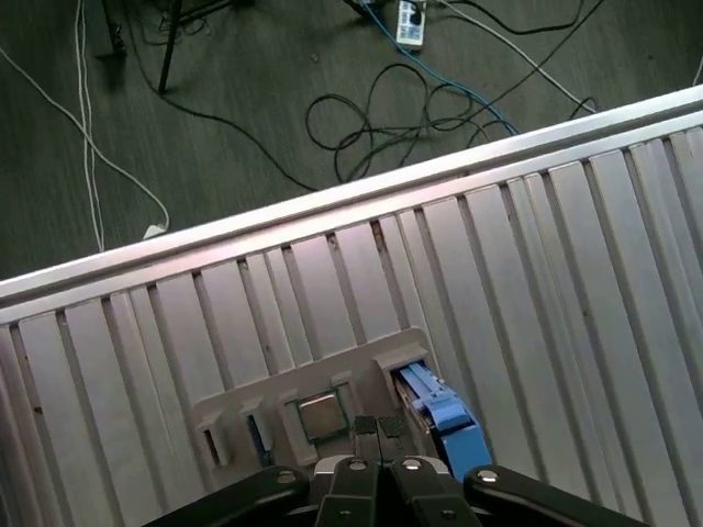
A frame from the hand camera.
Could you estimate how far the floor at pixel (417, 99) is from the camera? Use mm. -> 1245
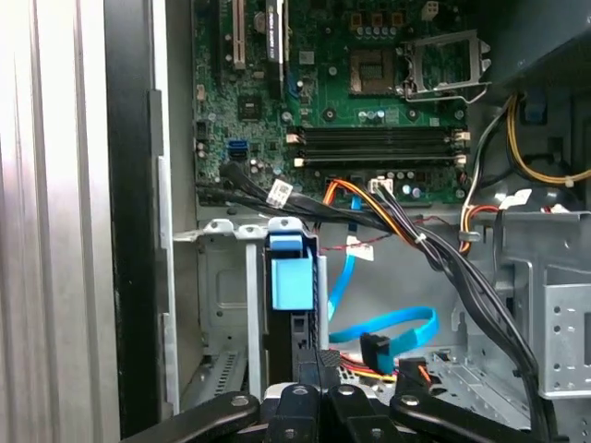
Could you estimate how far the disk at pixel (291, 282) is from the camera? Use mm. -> 190
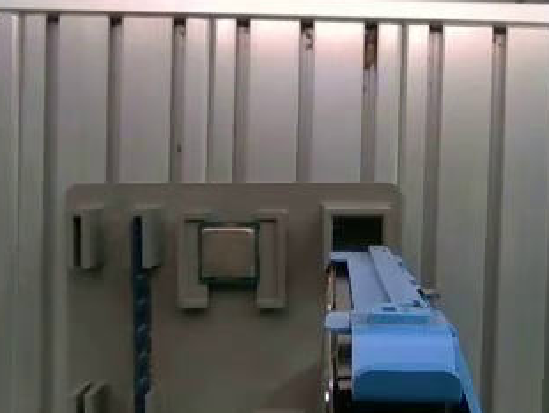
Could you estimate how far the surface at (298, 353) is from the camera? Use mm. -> 439
